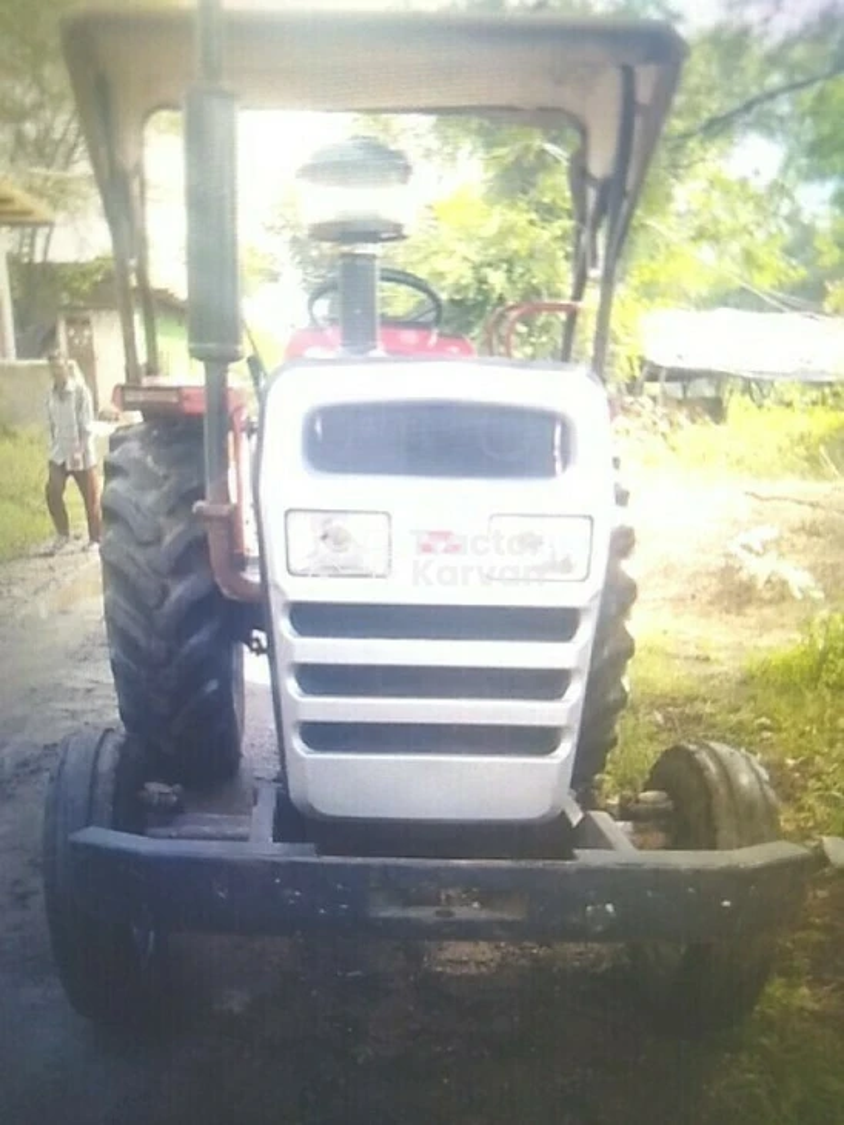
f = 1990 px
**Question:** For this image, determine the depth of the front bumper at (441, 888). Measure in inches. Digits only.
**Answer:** 179.9

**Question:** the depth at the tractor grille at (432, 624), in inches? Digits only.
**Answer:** 182.8

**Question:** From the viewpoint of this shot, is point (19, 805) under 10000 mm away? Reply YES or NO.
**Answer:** YES.

